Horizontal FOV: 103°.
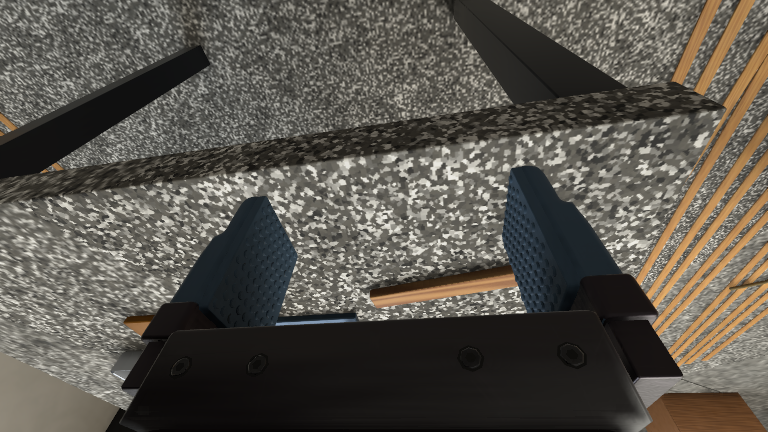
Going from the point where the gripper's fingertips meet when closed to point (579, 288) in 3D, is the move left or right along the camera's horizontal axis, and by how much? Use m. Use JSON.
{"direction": "right", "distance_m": 0.045}

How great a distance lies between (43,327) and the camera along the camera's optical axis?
0.416 meters

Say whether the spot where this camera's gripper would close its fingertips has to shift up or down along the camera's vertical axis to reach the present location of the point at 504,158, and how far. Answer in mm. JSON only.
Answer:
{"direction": "up", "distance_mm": 41}

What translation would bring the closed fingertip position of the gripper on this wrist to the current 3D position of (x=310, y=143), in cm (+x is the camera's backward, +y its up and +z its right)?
(-11.7, 5.9, -6.2)

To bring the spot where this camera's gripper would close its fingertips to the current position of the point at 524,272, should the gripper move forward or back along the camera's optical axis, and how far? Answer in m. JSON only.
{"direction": "back", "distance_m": 0.025}

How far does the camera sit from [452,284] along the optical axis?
29.7cm

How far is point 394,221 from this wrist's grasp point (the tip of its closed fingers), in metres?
0.129

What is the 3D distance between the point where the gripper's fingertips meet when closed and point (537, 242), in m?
0.060

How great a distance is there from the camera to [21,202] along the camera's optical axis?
0.866 ft

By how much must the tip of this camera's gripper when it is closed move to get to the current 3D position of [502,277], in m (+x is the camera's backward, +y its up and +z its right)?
(-0.155, -0.056, 0.108)

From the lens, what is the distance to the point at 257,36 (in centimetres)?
87.9

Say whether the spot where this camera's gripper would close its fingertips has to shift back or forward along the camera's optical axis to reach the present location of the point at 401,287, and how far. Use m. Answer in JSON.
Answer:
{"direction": "forward", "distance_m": 0.182}

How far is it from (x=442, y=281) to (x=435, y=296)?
0.020 m

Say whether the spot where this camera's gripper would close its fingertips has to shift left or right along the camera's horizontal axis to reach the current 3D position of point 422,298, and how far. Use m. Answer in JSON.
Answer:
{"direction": "right", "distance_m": 0.037}

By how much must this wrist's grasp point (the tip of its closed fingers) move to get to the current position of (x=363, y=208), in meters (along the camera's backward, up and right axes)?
(-0.121, 0.007, -0.019)

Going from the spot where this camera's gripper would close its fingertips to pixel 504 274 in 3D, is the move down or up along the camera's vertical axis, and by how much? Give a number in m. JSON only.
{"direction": "down", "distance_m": 0.053}

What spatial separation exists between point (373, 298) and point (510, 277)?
5.32 inches

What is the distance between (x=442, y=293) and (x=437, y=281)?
1.4cm

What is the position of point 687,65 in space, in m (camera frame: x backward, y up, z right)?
(-0.873, 0.426, 0.860)

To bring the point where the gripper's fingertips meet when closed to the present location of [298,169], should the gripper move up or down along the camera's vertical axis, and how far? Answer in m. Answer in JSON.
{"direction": "up", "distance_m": 0.035}
